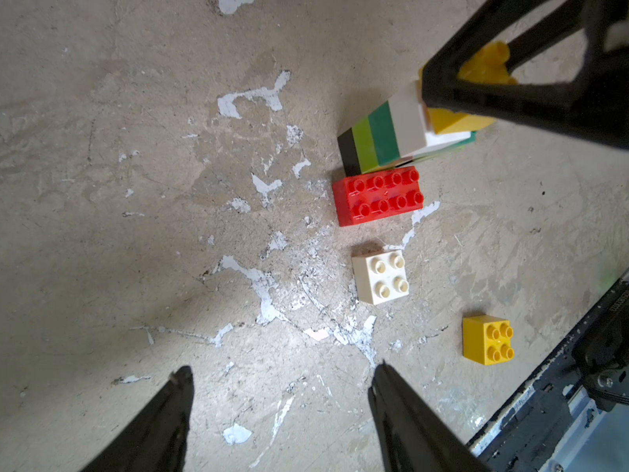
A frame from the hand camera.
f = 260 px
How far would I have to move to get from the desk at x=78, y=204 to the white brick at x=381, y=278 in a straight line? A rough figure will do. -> ~0.19 meters
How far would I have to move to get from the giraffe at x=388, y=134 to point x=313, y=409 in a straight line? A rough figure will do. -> ~0.18 meters
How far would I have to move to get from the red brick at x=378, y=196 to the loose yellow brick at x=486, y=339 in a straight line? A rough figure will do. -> ~0.15 meters
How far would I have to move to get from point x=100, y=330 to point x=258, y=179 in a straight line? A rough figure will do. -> ~0.13 meters
